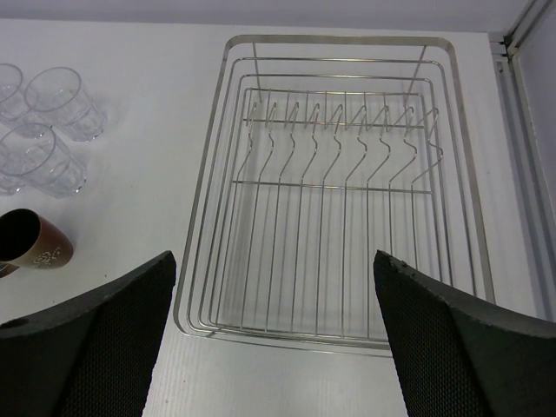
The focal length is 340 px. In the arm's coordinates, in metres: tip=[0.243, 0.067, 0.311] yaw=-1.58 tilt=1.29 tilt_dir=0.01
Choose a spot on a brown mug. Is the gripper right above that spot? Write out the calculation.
Brown mug: pixel (23, 234)
Going straight down, the gripper lands at: (290, 324)
Gap right in the picture ≈ -0.344 m
Gap up in the picture ≈ 0.109 m
Picture right, in the arm's axes = (cos(yaw), sin(yaw)) = (cos(-1.58), sin(-1.58)) = (-0.009, -1.000)
Picture up, in the arm's axes = (-sin(yaw), cos(yaw)) = (1.000, -0.009)
Move = gap right × picture right + gap up × picture up = -0.344 × (-0.009, -1.000) + 0.109 × (1.000, -0.009) = (0.112, 0.343) m
Goal = tip + move = (0.243, 0.067) + (0.112, 0.343) = (0.355, 0.410) m
Distance to move = √(0.112² + 0.343²) = 0.361 m
Lined up (within 0.02 m)? 0.361 ≥ 0.02, so no
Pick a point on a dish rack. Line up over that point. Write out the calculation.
Dish rack: pixel (336, 161)
Going straight down, the gripper lands at: (290, 324)
Gap right in the picture ≈ 0.074 m
Gap up in the picture ≈ 0.233 m
Picture right, in the arm's axes = (cos(yaw), sin(yaw)) = (cos(-1.58), sin(-1.58)) = (-0.009, -1.000)
Picture up, in the arm's axes = (-sin(yaw), cos(yaw)) = (1.000, -0.009)
Move = gap right × picture right + gap up × picture up = 0.074 × (-0.009, -1.000) + 0.233 × (1.000, -0.009) = (0.232, -0.076) m
Goal = tip + move = (0.243, 0.067) + (0.232, -0.076) = (0.475, -0.009) m
Distance to move = √(0.232² + (-0.076)²) = 0.244 m
Lined up already (within 0.02 m)? 0.244 ≥ 0.02, so no
